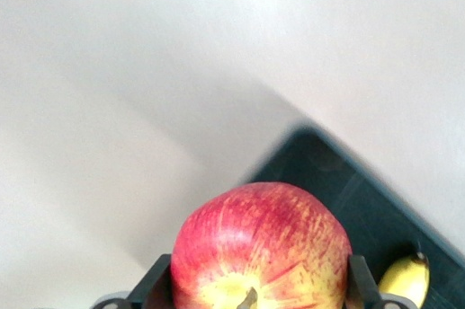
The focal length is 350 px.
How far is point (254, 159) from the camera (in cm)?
35.0
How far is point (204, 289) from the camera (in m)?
0.128
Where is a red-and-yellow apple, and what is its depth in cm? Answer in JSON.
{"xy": [258, 270], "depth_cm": 12.2}
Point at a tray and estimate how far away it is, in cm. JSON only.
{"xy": [353, 189], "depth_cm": 33.4}
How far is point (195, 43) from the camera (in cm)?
34.4
